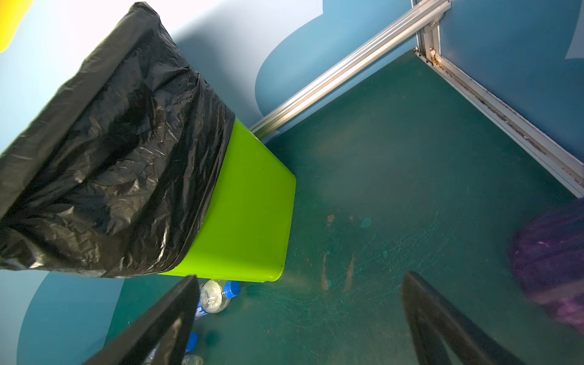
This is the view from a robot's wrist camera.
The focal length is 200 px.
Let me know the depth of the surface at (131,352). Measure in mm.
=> about 55 millimetres
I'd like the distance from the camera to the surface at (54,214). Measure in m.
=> about 0.161 metres
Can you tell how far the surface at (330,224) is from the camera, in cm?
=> about 39.9 centimetres
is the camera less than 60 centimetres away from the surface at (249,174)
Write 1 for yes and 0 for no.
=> 1
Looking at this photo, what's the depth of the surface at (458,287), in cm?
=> about 26.1 centimetres
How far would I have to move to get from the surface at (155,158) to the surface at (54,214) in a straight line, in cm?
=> about 8.4 centimetres
